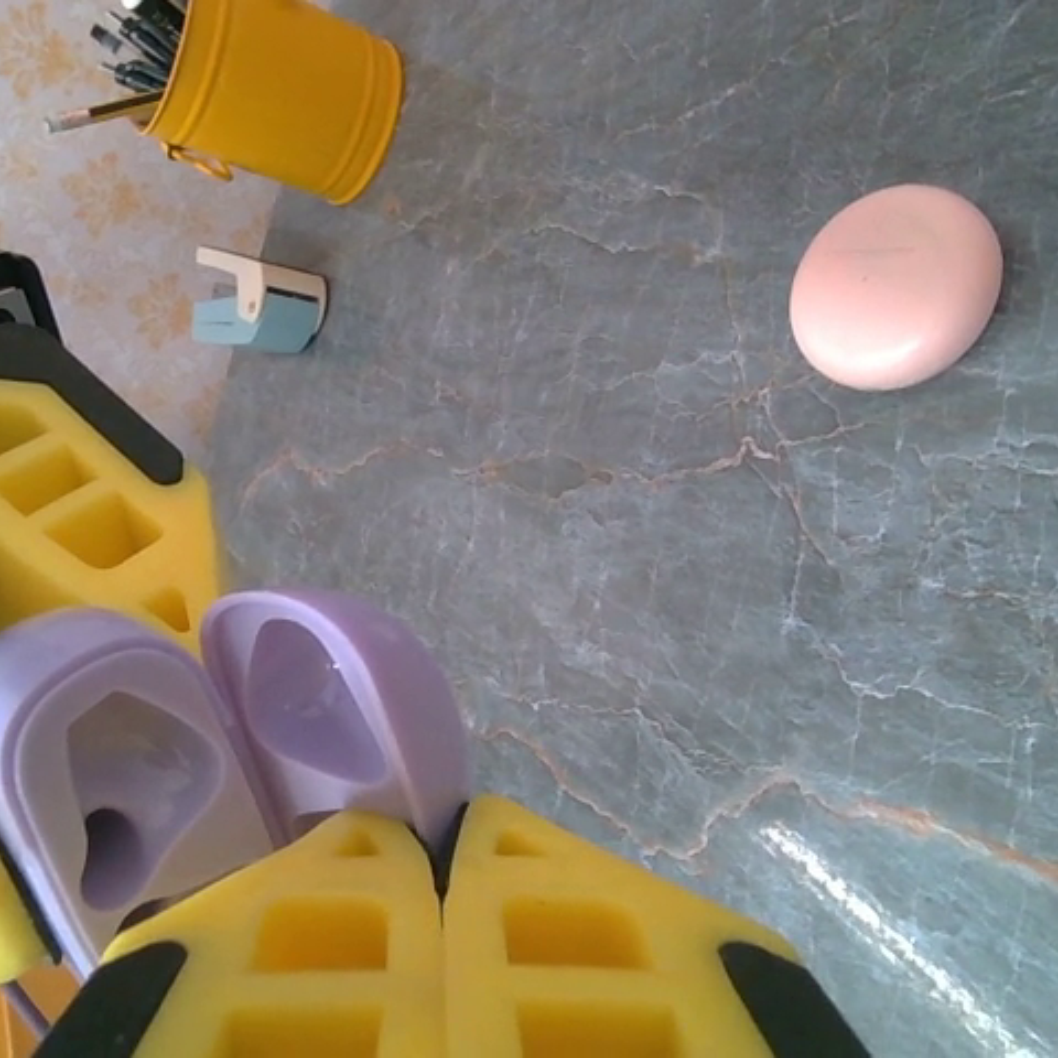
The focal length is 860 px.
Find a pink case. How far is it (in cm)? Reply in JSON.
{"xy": [895, 285], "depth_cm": 20.2}
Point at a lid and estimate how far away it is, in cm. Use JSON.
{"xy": [327, 710], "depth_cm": 8.5}
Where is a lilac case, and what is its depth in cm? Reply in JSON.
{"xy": [122, 783], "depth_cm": 8.3}
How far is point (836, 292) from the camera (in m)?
0.21
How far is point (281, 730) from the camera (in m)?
0.09
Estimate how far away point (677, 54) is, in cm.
29.7
